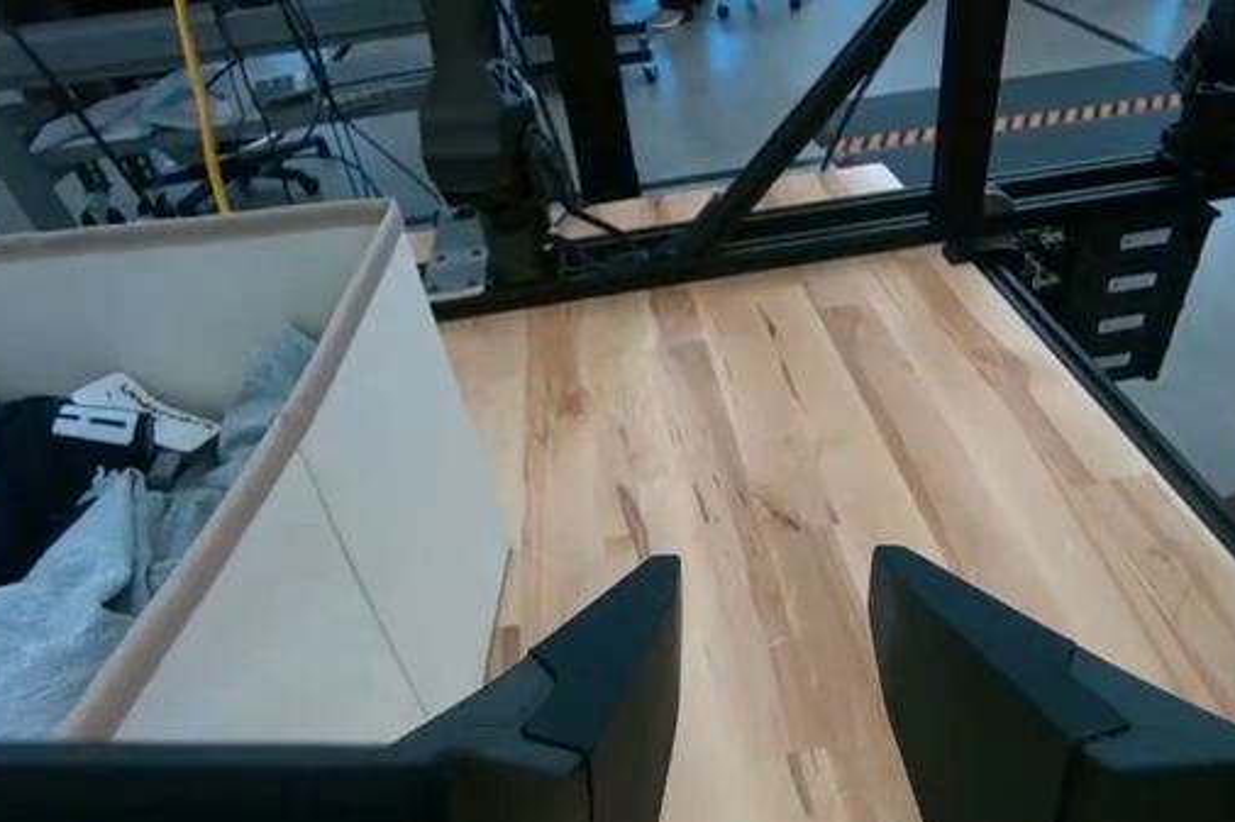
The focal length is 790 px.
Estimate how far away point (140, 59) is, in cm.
199.3
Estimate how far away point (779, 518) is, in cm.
45.1
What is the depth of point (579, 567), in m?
0.43
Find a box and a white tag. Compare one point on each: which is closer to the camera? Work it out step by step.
Box: at (311, 632), depth ≈ 22.3 cm
White tag: at (181, 430), depth ≈ 32.5 cm
Compare the depths: 22.3 < 32.5
Closer to the camera: box
